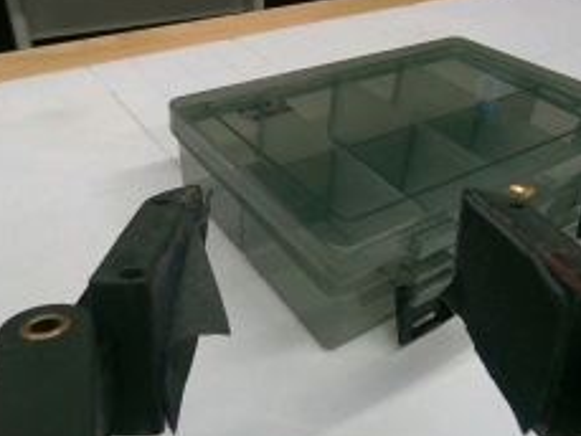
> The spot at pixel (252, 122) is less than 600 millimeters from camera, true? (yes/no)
yes
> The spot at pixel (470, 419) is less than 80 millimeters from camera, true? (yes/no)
no
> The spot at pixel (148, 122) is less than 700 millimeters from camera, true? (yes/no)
yes
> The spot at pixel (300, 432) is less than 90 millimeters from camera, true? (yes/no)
no
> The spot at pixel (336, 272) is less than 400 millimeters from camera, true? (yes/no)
yes
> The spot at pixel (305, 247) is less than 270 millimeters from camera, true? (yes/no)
yes
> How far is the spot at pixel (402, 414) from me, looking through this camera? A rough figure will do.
187 millimeters
